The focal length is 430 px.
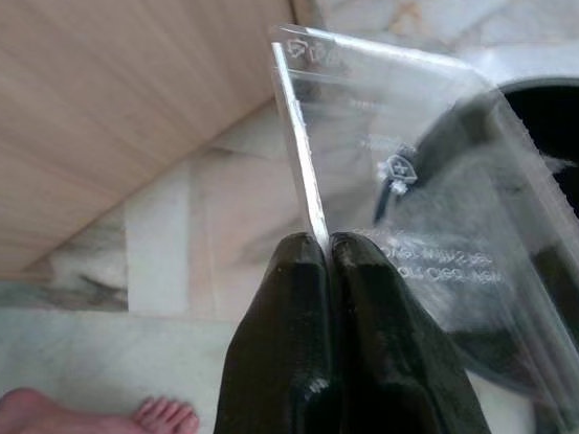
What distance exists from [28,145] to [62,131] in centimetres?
3.4

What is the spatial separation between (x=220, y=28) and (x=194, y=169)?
0.997ft

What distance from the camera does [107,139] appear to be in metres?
0.485

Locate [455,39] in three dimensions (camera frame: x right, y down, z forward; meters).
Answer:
(0.273, -0.292, 0.696)

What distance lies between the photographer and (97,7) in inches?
13.37

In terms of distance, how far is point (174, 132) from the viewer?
0.561 meters

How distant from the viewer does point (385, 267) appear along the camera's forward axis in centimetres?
7.4

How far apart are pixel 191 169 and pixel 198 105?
0.188 meters

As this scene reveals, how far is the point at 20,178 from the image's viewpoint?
0.453 metres

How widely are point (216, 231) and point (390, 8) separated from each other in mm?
485

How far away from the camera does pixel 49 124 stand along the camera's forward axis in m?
0.415

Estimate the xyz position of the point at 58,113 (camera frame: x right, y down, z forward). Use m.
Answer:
(-0.222, -0.099, 0.408)

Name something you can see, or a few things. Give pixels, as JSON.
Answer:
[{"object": "clear plastic container", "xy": [424, 229]}, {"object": "bin", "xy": [570, 123]}]

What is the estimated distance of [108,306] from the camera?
2.302 ft

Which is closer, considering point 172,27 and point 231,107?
point 172,27

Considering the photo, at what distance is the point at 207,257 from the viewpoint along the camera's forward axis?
0.682 meters

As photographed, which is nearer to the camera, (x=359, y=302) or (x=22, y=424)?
(x=359, y=302)
